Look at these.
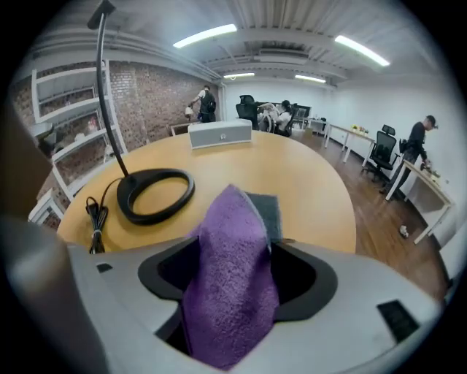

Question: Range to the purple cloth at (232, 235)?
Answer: About 0.080 m.

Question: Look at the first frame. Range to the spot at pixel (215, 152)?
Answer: About 0.349 m.

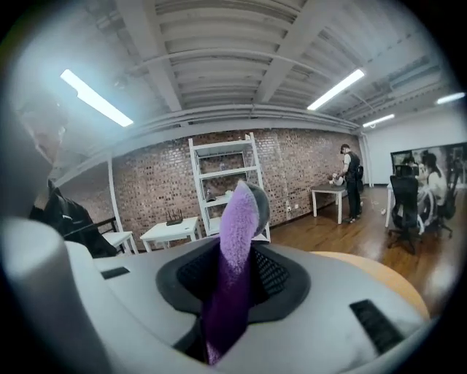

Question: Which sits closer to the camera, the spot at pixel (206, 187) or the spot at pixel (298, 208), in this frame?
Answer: The spot at pixel (206, 187).

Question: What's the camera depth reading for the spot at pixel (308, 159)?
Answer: About 2.504 m.

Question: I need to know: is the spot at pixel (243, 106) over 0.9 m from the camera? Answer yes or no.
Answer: Yes.

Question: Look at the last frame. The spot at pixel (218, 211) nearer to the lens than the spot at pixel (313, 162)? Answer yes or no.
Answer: Yes.

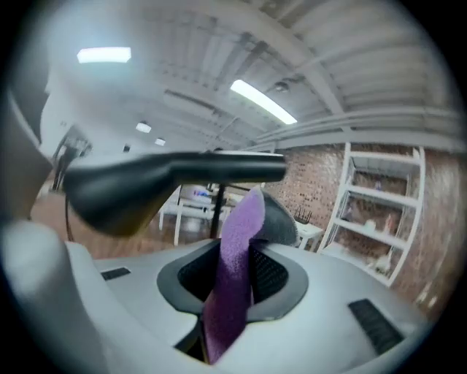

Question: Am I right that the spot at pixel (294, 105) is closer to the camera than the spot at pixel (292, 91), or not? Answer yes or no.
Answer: No.

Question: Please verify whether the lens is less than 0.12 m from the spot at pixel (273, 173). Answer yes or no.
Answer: No.

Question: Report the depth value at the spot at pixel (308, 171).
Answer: About 2.076 m.

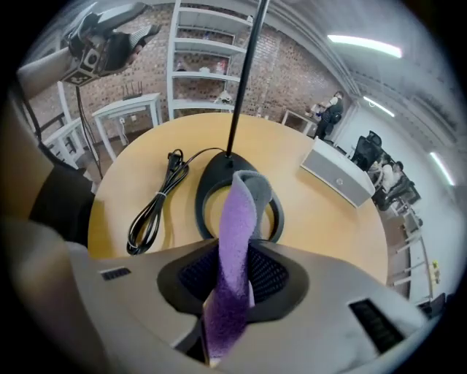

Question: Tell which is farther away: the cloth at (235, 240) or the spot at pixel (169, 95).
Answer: The spot at pixel (169, 95).

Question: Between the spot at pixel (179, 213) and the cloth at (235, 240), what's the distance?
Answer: About 0.100 m.

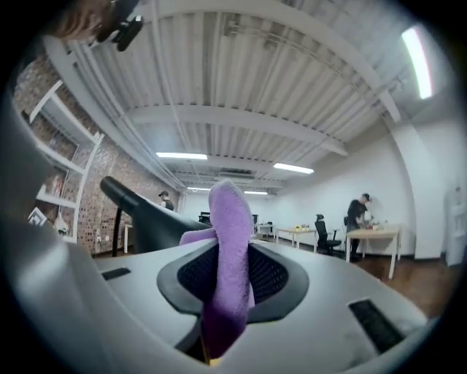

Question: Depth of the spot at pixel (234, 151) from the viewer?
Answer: About 3.035 m.

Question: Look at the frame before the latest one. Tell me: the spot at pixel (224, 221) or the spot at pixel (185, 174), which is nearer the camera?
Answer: The spot at pixel (224, 221).

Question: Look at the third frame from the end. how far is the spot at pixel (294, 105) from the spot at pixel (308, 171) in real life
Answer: About 1.411 m.

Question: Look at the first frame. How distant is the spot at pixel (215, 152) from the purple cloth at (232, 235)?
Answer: About 0.309 m.

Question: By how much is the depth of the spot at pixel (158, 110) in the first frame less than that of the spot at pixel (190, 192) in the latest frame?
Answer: 2.747 m.

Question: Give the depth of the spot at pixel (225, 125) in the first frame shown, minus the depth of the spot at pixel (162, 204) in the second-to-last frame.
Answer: 0.242 m.

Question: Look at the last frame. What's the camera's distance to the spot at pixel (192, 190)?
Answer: About 4.785 m.

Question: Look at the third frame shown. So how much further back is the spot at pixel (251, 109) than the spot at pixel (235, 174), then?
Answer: About 2.334 m.

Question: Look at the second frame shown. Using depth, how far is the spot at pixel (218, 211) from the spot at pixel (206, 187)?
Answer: About 0.577 m.

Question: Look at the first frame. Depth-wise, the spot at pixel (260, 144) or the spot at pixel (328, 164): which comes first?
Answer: The spot at pixel (328, 164).

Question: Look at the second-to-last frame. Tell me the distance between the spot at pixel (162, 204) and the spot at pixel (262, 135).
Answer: About 0.439 m.

